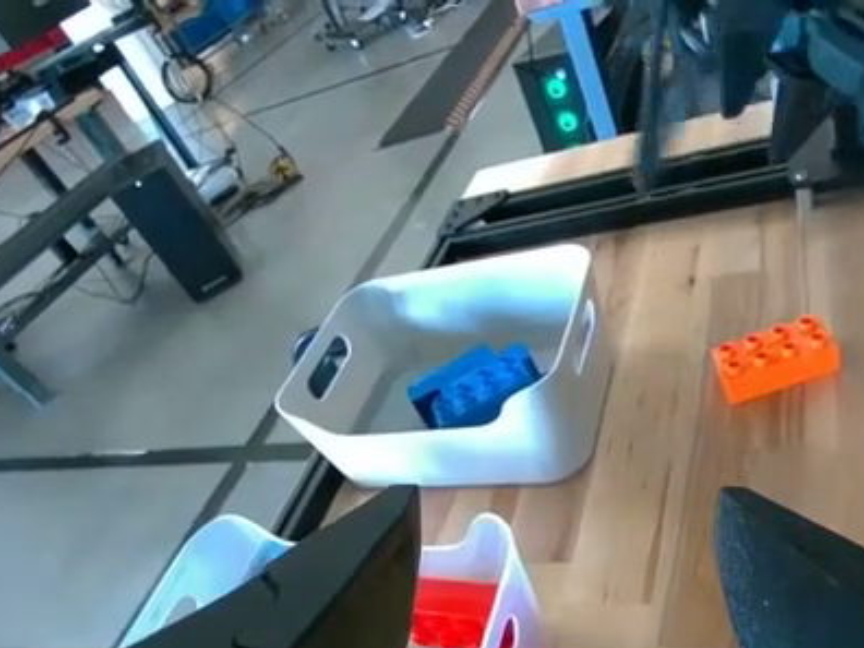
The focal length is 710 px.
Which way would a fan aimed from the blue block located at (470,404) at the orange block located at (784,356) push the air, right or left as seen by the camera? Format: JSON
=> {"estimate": "right"}
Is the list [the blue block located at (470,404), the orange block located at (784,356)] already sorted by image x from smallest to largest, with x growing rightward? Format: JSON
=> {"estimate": "yes"}
